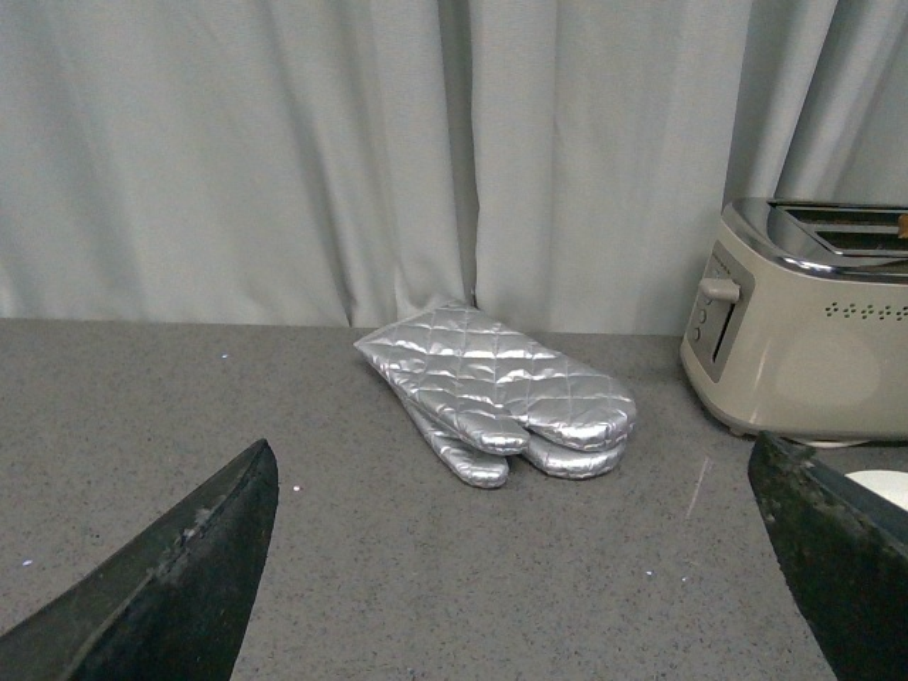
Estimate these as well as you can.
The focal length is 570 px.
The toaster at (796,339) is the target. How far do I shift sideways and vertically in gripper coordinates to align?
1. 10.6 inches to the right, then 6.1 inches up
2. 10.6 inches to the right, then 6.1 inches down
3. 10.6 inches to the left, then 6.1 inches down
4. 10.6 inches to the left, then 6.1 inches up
2
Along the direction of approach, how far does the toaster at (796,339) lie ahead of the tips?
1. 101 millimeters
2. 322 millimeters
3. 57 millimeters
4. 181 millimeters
2
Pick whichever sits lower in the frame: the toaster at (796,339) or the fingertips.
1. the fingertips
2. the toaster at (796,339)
1
